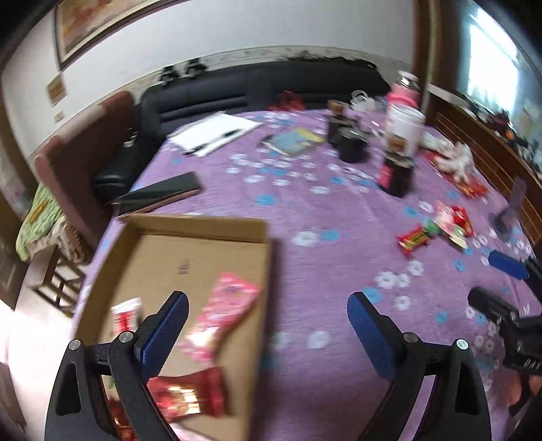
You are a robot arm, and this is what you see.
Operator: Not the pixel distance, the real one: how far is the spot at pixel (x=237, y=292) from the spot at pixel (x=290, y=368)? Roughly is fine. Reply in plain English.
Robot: It comes to 4 inches.
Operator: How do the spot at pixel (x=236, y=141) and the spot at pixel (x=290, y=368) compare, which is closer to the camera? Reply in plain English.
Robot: the spot at pixel (x=290, y=368)
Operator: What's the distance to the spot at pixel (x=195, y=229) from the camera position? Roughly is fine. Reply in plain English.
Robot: Approximately 10 inches.
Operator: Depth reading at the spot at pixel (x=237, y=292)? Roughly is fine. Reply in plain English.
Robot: It's roughly 8 inches from the lens.
